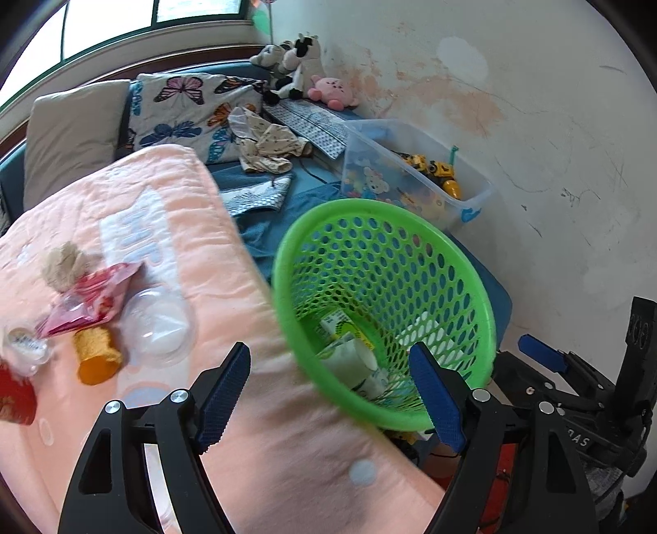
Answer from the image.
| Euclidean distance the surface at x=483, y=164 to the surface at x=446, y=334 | 25.1 in |
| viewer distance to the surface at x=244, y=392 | 6.6 in |
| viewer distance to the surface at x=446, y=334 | 12.8 in |
